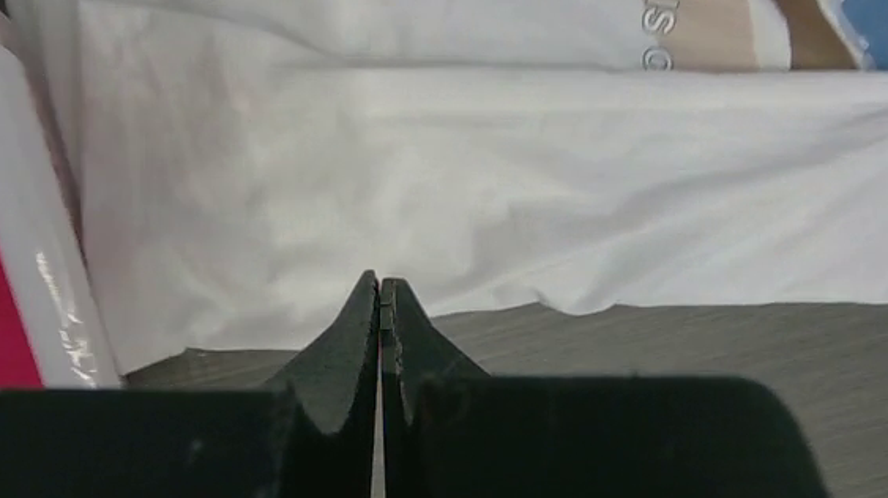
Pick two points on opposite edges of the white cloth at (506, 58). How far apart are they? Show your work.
True size ≈ 32.8 cm
Endpoints: (52, 99), (861, 27)
Apparent size = √((861 - 52)² + (99 - 27)²) = 812 px
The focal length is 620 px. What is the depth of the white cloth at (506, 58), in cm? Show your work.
Depth = focal length · true size / apparent size = 620 · 32.8 / 812 = 25.0 cm
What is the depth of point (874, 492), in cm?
31.3
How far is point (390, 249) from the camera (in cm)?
25.9
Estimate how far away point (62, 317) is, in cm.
14.7
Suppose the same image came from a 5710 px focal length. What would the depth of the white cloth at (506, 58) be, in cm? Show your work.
Depth = focal length · true size / apparent size = 5710 · 32.8 / 812 = 230.7 cm
